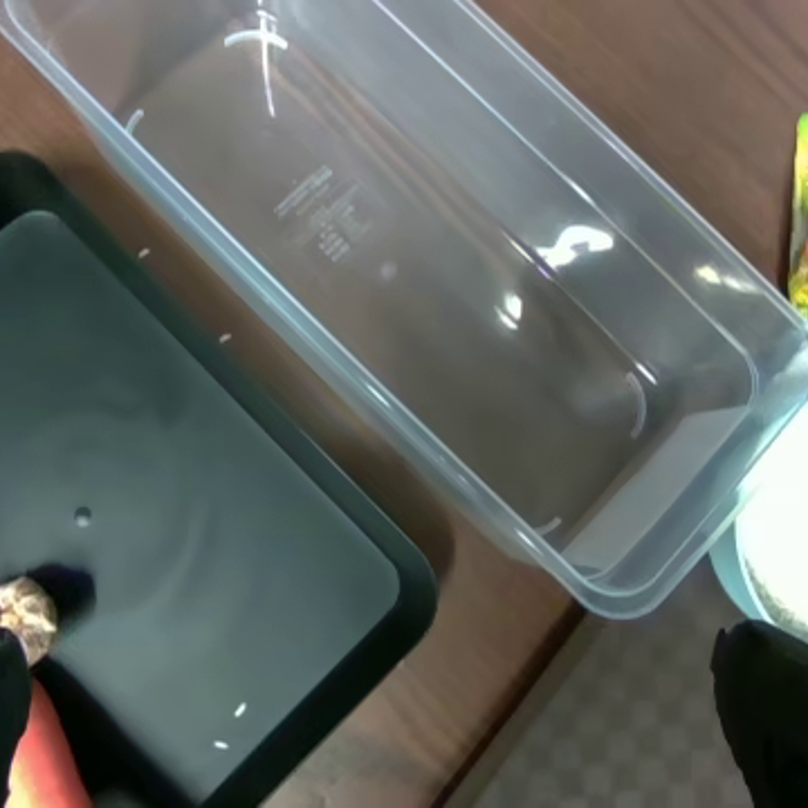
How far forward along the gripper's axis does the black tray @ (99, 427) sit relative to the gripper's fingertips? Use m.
About 0.211 metres.
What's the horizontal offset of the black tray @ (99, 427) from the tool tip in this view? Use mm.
Left 119 millimetres.
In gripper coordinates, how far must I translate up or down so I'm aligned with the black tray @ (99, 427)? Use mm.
Down 76 millimetres.
